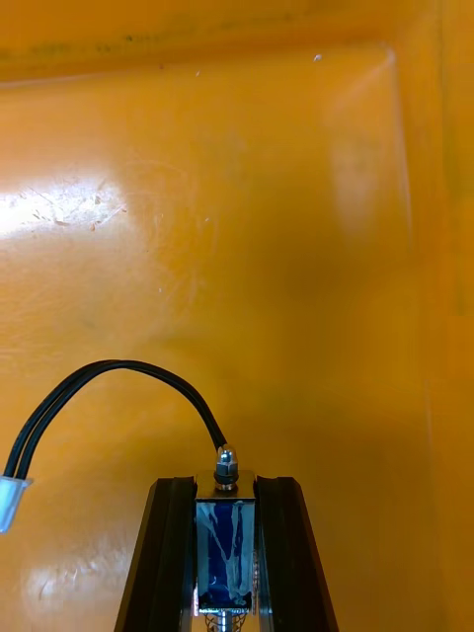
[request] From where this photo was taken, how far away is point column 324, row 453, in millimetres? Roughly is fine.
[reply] ~129 millimeters
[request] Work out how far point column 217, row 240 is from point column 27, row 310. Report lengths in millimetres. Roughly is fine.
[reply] ~59 millimeters
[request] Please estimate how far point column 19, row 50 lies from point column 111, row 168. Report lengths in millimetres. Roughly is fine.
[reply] ~33 millimeters
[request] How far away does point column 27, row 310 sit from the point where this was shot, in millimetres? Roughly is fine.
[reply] ~111 millimeters
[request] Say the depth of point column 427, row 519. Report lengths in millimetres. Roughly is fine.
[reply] ~137 millimeters
